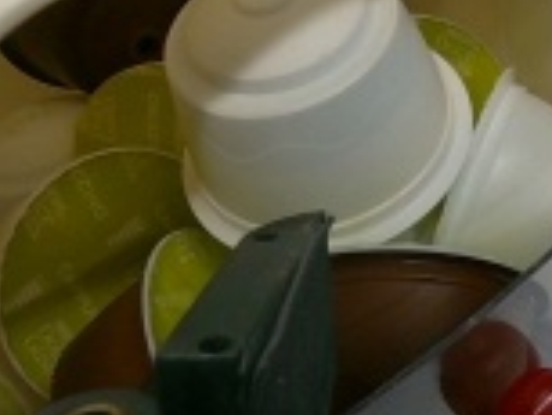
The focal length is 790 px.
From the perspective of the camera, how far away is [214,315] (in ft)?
0.260

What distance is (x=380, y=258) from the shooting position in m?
0.131

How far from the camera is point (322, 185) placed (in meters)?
0.134

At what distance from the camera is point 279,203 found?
13.8 centimetres

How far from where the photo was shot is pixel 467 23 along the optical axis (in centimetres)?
17.2

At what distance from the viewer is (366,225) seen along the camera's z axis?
0.140 meters

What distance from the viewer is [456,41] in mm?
171

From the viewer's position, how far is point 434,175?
0.145 metres
